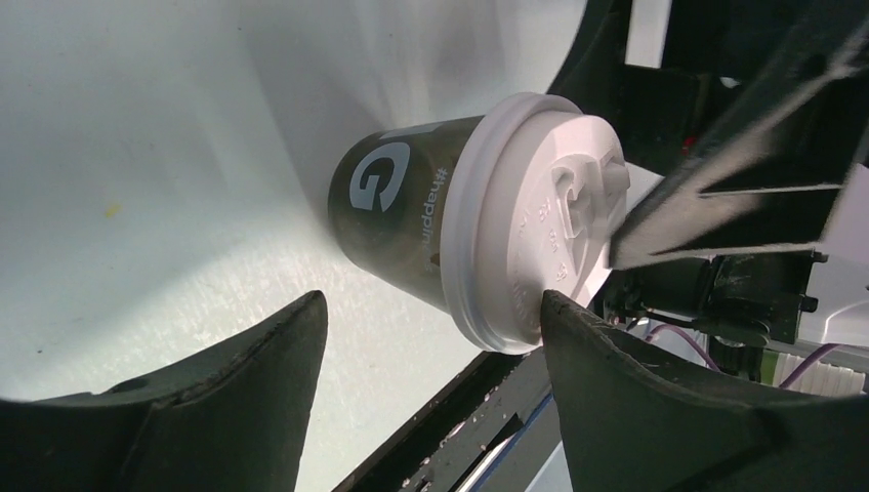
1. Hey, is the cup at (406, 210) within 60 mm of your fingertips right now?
yes
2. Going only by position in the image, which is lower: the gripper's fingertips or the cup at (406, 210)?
the gripper's fingertips
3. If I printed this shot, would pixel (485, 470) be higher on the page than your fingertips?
no
